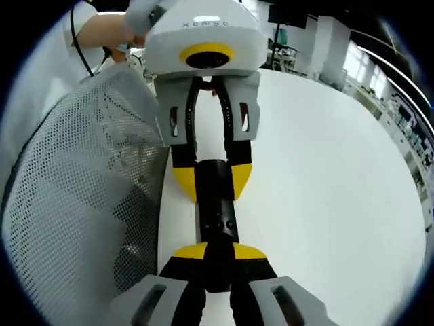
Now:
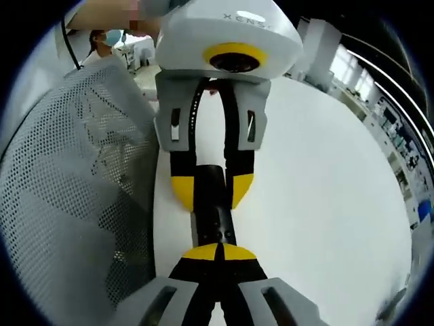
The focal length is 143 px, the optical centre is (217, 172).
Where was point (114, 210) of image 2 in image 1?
[125, 200]
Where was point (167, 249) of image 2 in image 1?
[171, 241]
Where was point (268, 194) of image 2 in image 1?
[275, 188]
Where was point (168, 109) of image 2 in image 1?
[167, 108]
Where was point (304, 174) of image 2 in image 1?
[315, 168]
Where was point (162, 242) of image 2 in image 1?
[167, 231]
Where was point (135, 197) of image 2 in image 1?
[147, 191]
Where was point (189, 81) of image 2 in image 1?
[184, 81]
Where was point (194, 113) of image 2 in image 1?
[190, 109]
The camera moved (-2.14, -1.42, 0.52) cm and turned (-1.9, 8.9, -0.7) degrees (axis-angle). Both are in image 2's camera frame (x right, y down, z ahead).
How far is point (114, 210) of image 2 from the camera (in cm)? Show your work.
Match in image 1: (125, 200)
Lens distortion: too large to triangulate
Depth ≈ 13.0 cm
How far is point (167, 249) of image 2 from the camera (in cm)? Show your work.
Match in image 1: (171, 241)
Lens distortion: too large to triangulate
Depth ≈ 13.7 cm
